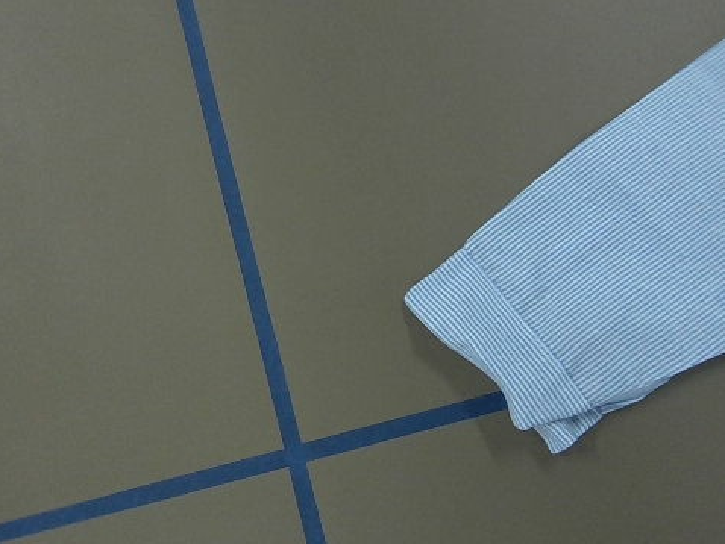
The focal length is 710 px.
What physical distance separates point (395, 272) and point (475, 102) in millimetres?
108

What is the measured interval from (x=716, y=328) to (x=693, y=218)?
0.060 metres

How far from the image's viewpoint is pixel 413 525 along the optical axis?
375mm

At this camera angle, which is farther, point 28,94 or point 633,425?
point 28,94

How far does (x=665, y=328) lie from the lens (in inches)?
14.73

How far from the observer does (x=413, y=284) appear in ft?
1.286

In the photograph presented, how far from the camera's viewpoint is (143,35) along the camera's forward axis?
1.382 feet

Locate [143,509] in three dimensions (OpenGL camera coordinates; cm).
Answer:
(-11.9, -12.9, -38.5)

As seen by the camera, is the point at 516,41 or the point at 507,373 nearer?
the point at 507,373

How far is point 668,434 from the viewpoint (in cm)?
37.3

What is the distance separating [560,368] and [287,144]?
7.68 inches

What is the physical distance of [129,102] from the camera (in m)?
0.416

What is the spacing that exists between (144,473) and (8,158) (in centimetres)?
20.3

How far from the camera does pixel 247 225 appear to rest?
40.2 centimetres

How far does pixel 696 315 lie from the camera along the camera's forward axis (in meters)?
0.375

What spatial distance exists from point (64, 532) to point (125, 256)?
0.154 m

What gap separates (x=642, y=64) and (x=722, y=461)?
0.722 ft

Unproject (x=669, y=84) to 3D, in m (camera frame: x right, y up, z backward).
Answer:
(0.172, 0.106, -0.396)

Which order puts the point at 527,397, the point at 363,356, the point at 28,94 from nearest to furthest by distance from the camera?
the point at 527,397
the point at 363,356
the point at 28,94

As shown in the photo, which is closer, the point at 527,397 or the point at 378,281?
the point at 527,397

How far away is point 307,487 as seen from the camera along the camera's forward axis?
1.249ft

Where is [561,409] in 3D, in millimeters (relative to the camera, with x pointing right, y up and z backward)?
(101, -70, -361)

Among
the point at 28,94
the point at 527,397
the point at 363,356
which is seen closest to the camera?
the point at 527,397
